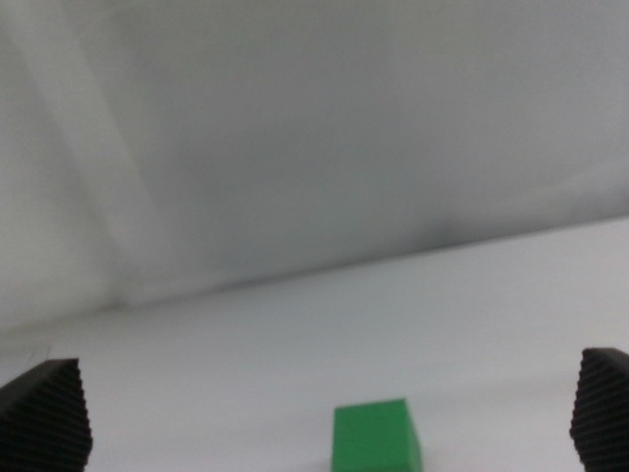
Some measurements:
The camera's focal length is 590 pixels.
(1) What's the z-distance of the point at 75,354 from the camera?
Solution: 640 millimeters.
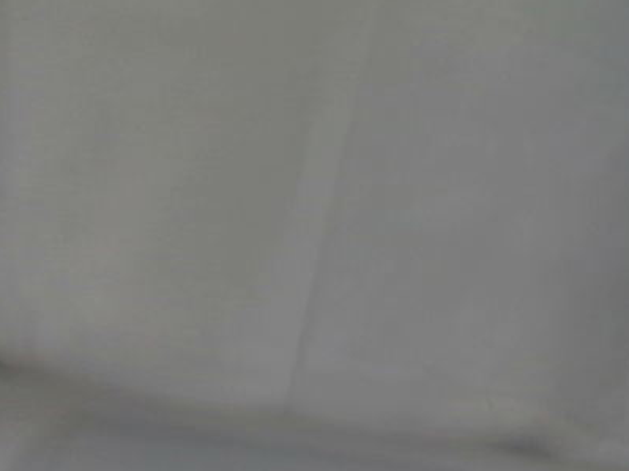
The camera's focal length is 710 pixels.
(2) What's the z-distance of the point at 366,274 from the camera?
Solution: 541 millimeters.
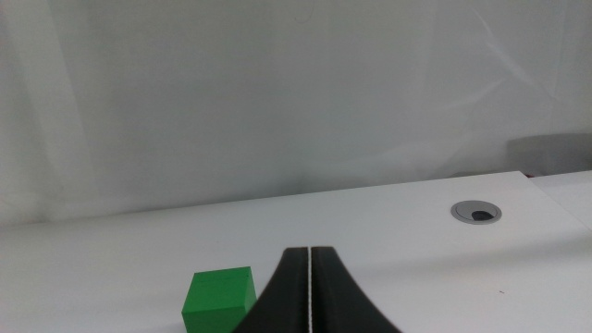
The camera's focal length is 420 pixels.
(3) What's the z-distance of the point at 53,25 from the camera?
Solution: 503 millimeters.
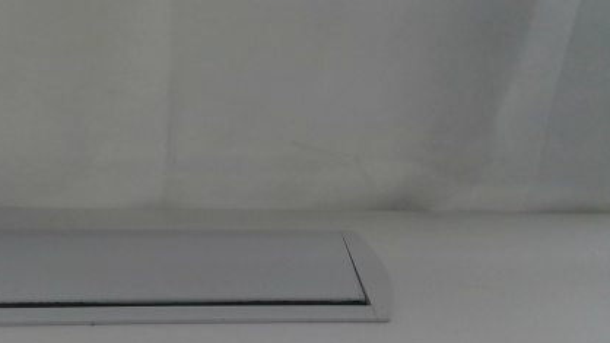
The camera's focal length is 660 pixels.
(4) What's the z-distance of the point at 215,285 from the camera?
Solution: 446 millimeters.
